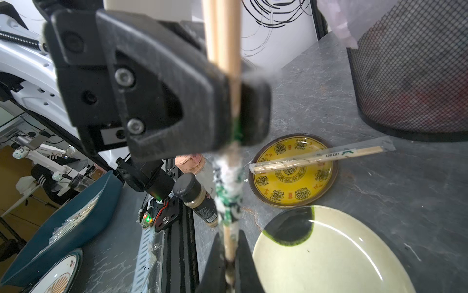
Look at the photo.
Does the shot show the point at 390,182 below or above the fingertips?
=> above
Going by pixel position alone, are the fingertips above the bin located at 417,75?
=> no
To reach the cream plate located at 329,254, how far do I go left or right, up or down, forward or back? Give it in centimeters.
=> 11.5 centimeters to the right, 10.1 centimeters down, 5.6 centimeters forward
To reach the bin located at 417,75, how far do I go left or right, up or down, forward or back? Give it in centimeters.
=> 20.2 centimeters to the right, 7.2 centimeters up, 12.8 centimeters forward
